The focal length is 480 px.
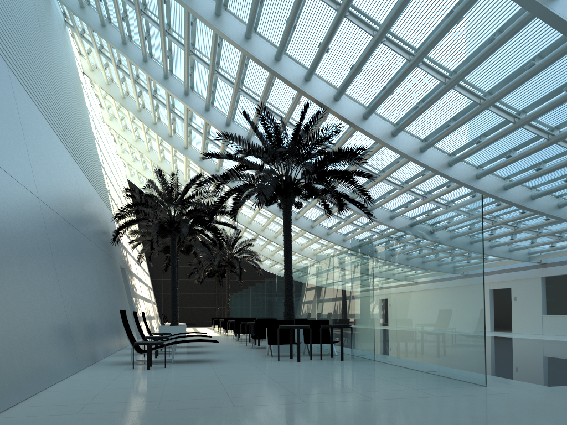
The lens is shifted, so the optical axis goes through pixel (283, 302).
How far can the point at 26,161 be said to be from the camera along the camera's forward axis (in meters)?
8.63

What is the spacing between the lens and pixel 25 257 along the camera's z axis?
7.26 meters

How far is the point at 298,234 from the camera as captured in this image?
28786 millimetres

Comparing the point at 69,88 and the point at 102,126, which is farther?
the point at 102,126

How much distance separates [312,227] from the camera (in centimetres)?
2581

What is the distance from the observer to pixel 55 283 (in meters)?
8.69

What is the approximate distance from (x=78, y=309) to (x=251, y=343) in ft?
26.4

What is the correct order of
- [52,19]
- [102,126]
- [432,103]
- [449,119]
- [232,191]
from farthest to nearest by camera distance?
[102,126], [52,19], [232,191], [449,119], [432,103]

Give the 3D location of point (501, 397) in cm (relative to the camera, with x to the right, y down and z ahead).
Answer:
(261, 113, 578)

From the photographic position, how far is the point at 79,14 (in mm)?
17926

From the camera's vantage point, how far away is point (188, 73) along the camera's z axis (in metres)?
17.0

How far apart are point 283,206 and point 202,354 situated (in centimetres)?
473

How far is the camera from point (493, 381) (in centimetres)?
709

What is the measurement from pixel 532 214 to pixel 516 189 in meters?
1.93

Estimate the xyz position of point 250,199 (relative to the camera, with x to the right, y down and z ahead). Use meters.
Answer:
(-1.72, -5.37, 25.19)

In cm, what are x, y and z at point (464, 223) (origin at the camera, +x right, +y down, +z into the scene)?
(265, -115, 707)

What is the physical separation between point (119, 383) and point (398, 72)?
9701 mm

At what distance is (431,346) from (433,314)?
0.54 metres

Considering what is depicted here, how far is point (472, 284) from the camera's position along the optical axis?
22.6 ft

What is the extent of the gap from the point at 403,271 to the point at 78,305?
6.73m

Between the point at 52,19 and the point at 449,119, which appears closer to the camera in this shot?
the point at 449,119

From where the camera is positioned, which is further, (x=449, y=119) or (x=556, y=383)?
(x=449, y=119)

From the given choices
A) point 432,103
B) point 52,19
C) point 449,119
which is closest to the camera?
point 432,103
